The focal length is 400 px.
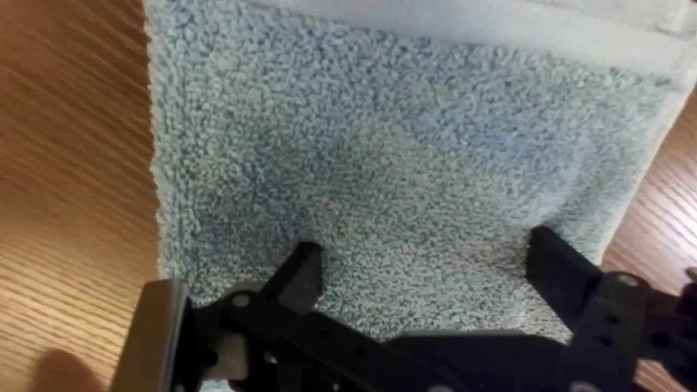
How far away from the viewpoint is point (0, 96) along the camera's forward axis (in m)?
0.132

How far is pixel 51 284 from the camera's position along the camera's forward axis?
0.521 ft

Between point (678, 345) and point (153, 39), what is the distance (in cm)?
17.5

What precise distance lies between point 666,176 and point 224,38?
0.566 feet

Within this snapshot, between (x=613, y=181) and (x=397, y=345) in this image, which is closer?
(x=397, y=345)

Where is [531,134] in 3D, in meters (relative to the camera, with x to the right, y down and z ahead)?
(0.063, -0.022, 0.139)

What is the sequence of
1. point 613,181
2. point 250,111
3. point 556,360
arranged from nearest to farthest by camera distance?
point 556,360, point 250,111, point 613,181

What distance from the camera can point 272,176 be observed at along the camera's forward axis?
0.139 meters

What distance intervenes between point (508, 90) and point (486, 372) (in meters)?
0.090

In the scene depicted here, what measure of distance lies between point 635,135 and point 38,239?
0.225 m

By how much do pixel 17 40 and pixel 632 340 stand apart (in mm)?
186

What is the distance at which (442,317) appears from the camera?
171 mm

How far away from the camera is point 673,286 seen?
0.180m

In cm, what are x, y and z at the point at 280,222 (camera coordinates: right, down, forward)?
(-2.6, 0.9, 14.7)

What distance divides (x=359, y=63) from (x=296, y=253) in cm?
6.6

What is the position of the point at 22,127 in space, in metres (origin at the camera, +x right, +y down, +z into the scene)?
(-0.112, -0.024, 0.137)

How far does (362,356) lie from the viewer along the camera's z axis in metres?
0.080

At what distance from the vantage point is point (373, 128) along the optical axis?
135mm

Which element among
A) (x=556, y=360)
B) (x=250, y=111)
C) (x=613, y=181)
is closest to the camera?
(x=556, y=360)

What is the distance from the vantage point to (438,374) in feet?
0.238

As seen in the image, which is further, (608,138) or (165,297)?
(608,138)

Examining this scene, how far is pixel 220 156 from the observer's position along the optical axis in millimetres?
134

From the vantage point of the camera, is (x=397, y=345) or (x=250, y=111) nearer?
(x=397, y=345)
